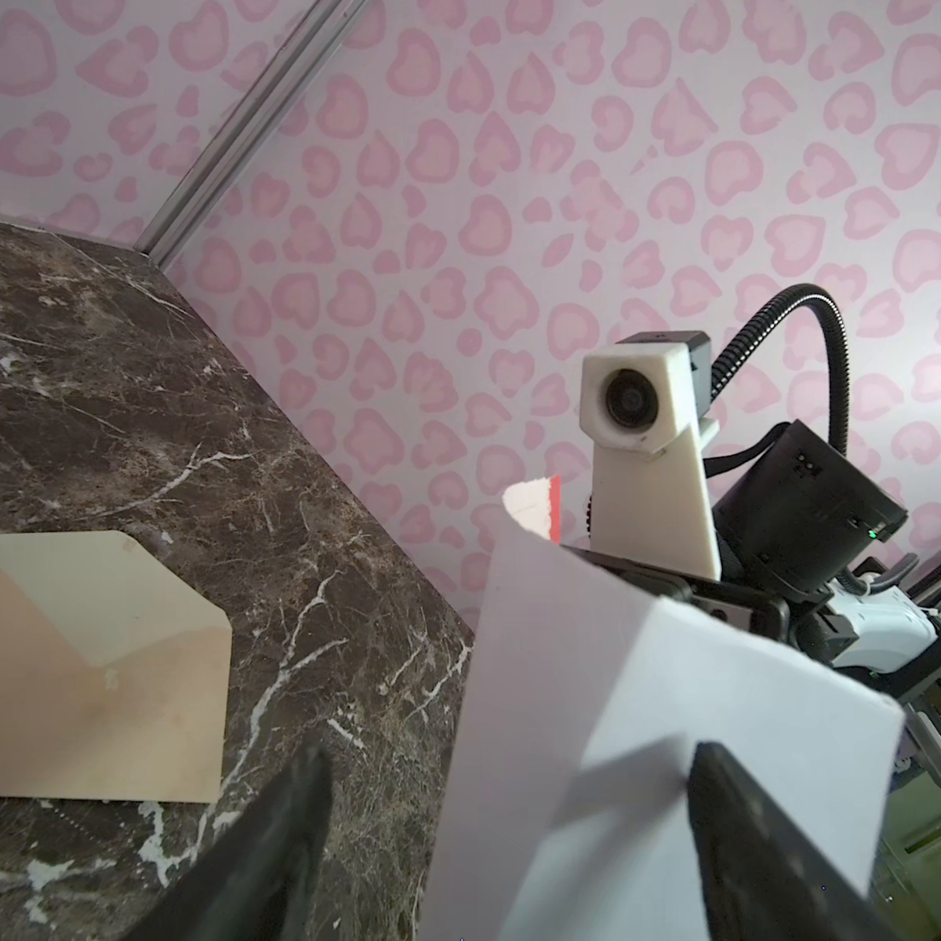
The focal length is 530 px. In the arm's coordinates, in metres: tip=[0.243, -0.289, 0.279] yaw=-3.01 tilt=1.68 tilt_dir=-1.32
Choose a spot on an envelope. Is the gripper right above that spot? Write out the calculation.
Envelope: pixel (59, 684)
Where the gripper would land: (503, 774)
Error right in the image ≈ -0.083 m
Error up in the image ≈ 0.169 m
Image right, in the arm's axes = (cos(yaw), sin(yaw)) = (cos(-3.01), sin(-3.01)) = (-0.991, -0.131)
Image up, in the arm's axes = (-sin(yaw), cos(yaw)) = (0.131, -0.991)
Move = error right × image right + error up × image up = -0.083 × (-0.991, -0.131) + 0.169 × (0.131, -0.991) = (0.104, -0.157) m
Goal = tip + move = (0.243, -0.289) + (0.104, -0.157) = (0.347, -0.446) m
Distance to move = √(0.104² + (-0.157)²) = 0.188 m
Lined up (within 0.02 m)? 0.188 ≥ 0.02, so no
